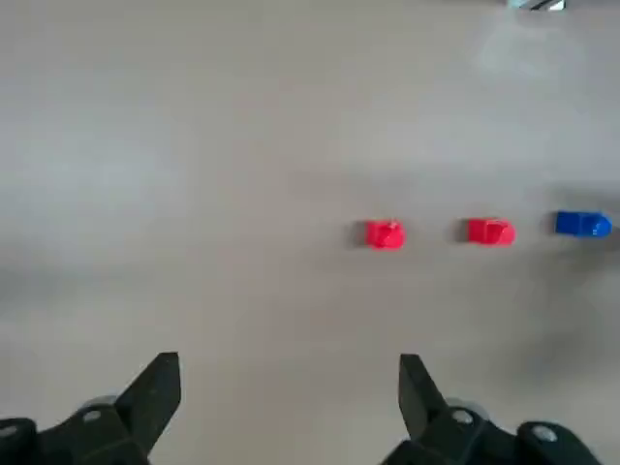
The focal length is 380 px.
the point at x=298, y=52 z distance from camera: 429 millimetres.
lens-to-point at x=391, y=329 distance: 500 millimetres.
the point at x=286, y=274 depth (from camera): 468 millimetres.
the point at x=301, y=236 vs the point at x=516, y=427 farther: The point at x=516, y=427.
measured depth of the point at x=426, y=293: 498 millimetres.
distance between the point at x=298, y=52 and the point at x=343, y=115: 87 millimetres.
